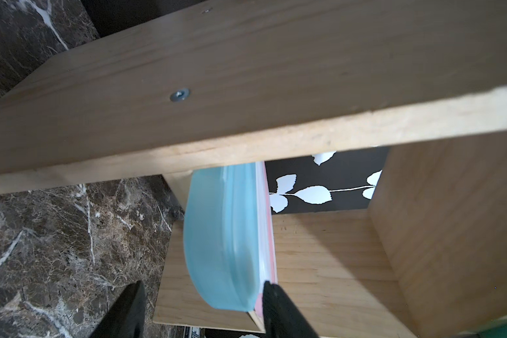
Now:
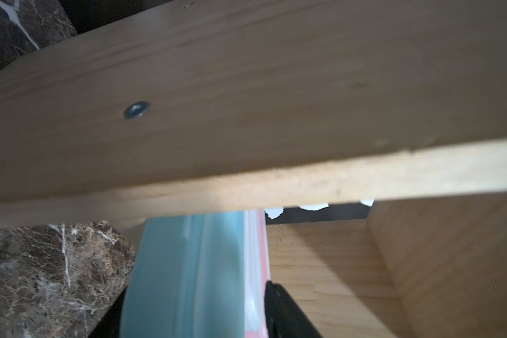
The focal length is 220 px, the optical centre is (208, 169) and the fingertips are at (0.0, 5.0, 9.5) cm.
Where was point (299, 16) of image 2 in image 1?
[304, 22]
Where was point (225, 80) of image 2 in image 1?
[248, 72]
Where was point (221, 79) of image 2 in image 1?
[244, 71]
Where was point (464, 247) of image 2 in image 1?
[452, 225]
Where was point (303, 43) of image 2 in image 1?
[307, 44]
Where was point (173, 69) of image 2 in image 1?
[203, 65]
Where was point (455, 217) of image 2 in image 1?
[444, 198]
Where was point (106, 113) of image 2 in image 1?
[154, 98]
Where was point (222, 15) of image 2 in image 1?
[239, 20]
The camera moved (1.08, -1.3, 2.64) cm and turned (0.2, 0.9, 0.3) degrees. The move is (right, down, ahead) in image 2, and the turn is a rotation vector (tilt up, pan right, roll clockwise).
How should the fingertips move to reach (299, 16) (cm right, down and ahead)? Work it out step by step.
Same point in image 1: (304, 22)
Lens distortion: small
With the camera's turn undone = (304, 22) rotated by (-0.2, -0.9, -0.3) degrees = (299, 24)
Parallax in y = 24 - 16 = 8 px, too small to triangulate
Depth by eye ≈ 9.3 cm
Right of the camera ≈ 3.8 cm
Down from the camera ≈ -6.1 cm
Offset = (right, down, depth) - fingertips = (3.8, -6.1, 9.3) - (0.0, 5.0, 9.5) = (3.8, -11.1, -0.2) cm
Would closing now pinch that exact spot? no
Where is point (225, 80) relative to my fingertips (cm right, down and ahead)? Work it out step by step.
Same point in image 1: (248, 72)
Lens distortion: small
With the camera's turn undone = (248, 72) rotated by (-0.2, -0.9, -0.3) degrees = (244, 73)
Parallax in x = 244 - 225 = 19 px
Pixels from centre = 244 - 208 = 36 px
Depth = (focal length · move right - pixels from centre · move ahead) / parallax = (220 · 1.08 - 36 · 2.64) / 19 = (237.6 - 95.04) / 19 = 142.56 / 19 = 7.5 cm
Right of the camera = (x - centre x) · depth / focal length = (225 - 208) · 7.5 / 220 = 0.6 cm
Down from the camera = (y - centre y) · depth / focal length = (80 - 169) · 7.5 / 220 = -3.0 cm
Offset = (right, down, depth) - fingertips = (0.6, -3.0, 7.5) - (0.0, 5.0, 9.5) = (0.6, -8.0, -2.0) cm
Would closing now pinch that exact spot? no
